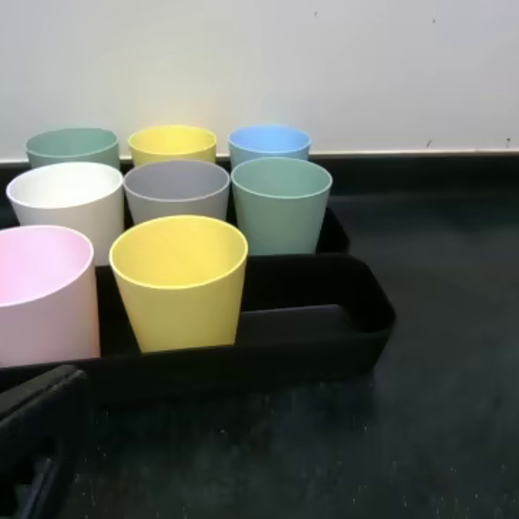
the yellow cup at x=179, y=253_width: 6.4 centimeters
